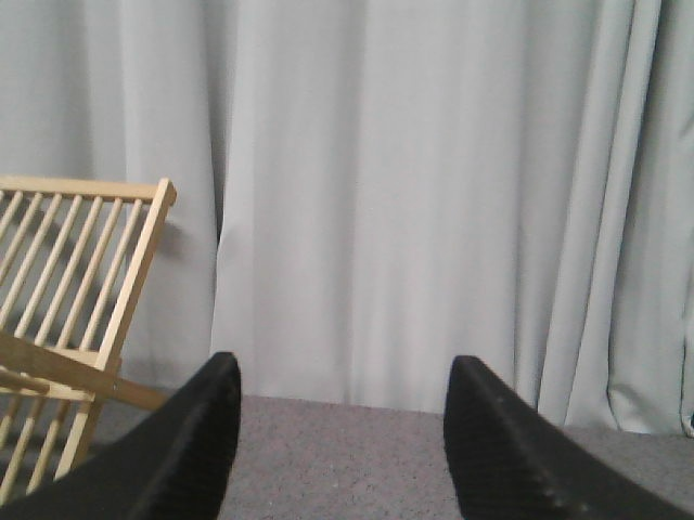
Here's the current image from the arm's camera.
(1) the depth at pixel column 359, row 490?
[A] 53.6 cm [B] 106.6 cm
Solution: A
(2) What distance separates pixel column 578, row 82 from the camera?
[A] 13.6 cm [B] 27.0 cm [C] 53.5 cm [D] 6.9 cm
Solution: C
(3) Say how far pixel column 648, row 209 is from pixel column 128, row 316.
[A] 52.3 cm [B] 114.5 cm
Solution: A
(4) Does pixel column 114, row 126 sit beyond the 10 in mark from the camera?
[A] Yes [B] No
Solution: A
